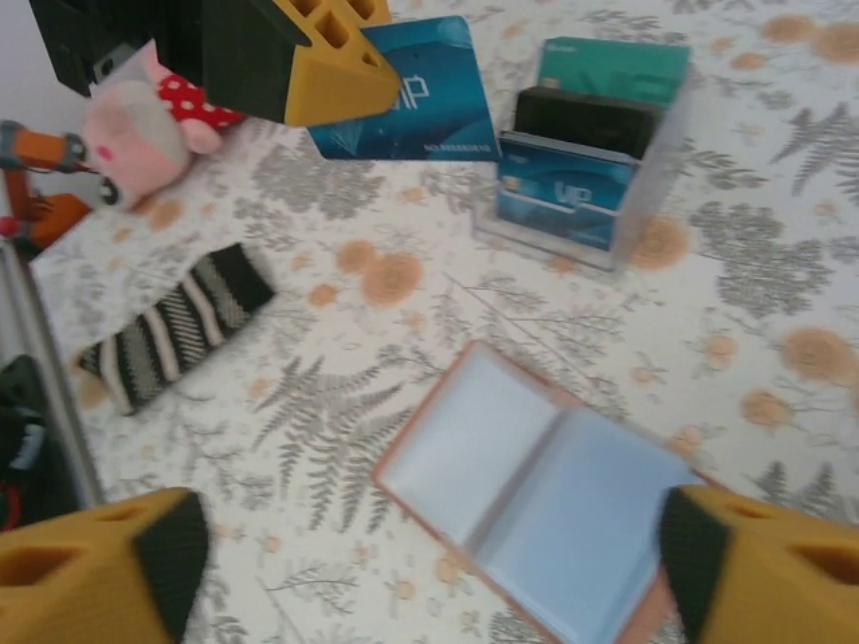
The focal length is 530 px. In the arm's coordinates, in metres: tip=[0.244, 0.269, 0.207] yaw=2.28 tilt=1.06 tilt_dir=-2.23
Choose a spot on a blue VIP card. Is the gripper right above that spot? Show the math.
Blue VIP card: pixel (565, 193)
Going straight down, the gripper lands at: (570, 600)
Error right in the picture ≈ 0.031 m
Error up in the picture ≈ 0.216 m
Picture right, in the arm's axes = (cos(yaw), sin(yaw)) = (cos(2.28), sin(2.28)) = (-0.651, 0.759)
Picture up, in the arm's axes = (-sin(yaw), cos(yaw)) = (-0.759, -0.651)
Move = error right × picture right + error up × picture up = 0.031 × (-0.651, 0.759) + 0.216 × (-0.759, -0.651) = (-0.184, -0.117) m
Goal = tip + move = (0.244, 0.269) + (-0.184, -0.117) = (0.060, 0.152) m
Length of the move = √((-0.184)² + (-0.117)²) = 0.218 m
Lined up (within 0.02 m)? 0.218 ≥ 0.02, so no
